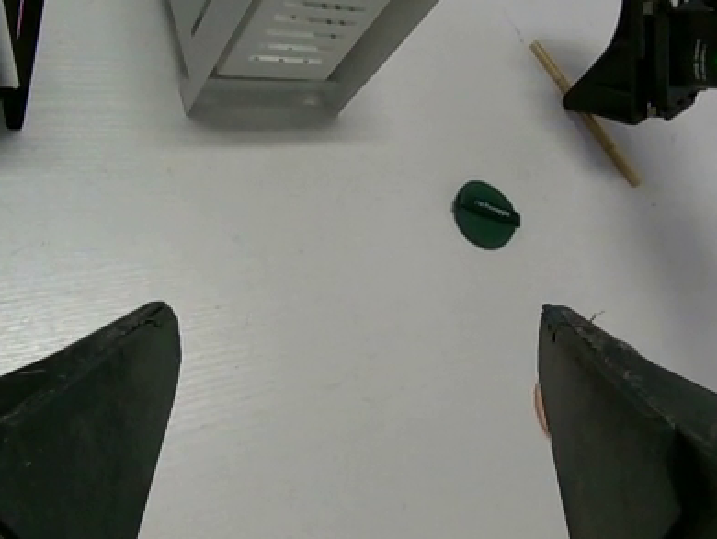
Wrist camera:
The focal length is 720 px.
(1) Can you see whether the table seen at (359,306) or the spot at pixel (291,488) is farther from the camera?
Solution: the table seen at (359,306)
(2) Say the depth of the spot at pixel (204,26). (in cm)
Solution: 40.0 cm
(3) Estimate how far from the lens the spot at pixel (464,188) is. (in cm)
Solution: 51.2 cm
